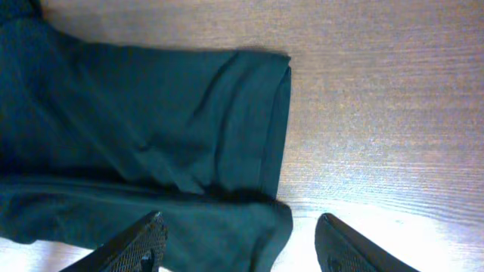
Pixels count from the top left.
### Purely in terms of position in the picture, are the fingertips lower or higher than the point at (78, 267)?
Higher

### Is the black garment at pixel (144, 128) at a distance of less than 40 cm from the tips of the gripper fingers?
Yes

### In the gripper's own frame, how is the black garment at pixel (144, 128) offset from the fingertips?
12.9 cm left / 5.6 cm down / 22.7 cm forward

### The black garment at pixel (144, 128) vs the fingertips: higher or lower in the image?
Higher

